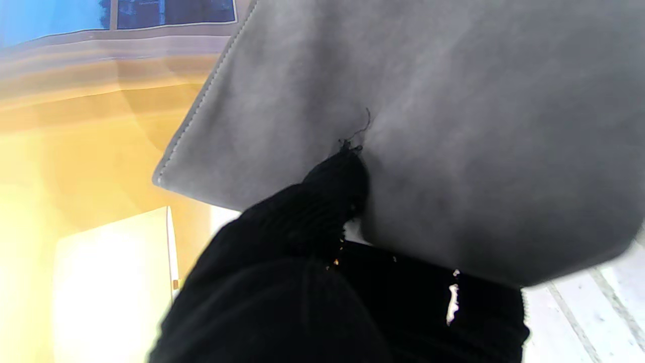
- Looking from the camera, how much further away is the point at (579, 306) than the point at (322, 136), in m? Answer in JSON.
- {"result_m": 0.066}
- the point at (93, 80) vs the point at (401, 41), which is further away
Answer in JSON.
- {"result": "point at (93, 80)"}
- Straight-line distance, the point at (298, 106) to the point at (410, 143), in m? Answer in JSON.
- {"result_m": 0.055}
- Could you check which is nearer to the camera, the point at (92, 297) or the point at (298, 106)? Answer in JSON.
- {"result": "point at (298, 106)"}
